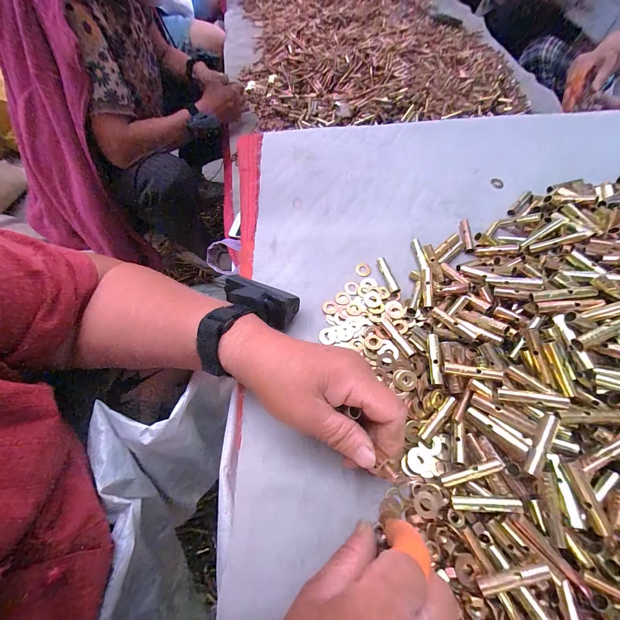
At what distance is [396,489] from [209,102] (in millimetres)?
936

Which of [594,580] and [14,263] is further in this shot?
[14,263]

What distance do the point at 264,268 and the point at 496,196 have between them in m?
0.308

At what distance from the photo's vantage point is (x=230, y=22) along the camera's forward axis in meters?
1.075

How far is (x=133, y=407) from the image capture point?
31.1 centimetres

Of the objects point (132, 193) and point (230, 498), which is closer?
point (230, 498)

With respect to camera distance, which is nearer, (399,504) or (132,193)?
(399,504)

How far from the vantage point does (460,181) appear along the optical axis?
0.374 meters

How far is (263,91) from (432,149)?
664 mm

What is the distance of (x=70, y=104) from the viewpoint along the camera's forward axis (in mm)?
560

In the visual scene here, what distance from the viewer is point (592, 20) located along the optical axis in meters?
1.295

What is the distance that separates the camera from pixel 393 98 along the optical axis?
664 millimetres

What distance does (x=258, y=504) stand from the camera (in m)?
0.231

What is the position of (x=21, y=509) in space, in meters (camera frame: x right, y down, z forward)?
(-0.188, 0.130, 0.192)

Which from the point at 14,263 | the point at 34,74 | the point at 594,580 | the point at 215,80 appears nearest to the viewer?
the point at 594,580

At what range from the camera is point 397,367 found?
0.852 ft

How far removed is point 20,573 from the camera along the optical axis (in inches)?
7.48

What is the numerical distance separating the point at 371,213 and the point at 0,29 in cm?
76.5

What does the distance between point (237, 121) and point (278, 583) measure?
3.017ft

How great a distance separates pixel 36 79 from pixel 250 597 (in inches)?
33.82

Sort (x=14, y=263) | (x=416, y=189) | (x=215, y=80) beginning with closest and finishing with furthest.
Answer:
(x=14, y=263) < (x=416, y=189) < (x=215, y=80)

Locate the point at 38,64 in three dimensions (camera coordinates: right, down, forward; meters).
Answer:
(-0.496, -0.448, 0.538)

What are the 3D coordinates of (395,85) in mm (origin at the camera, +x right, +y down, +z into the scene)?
(194, -510, 671)
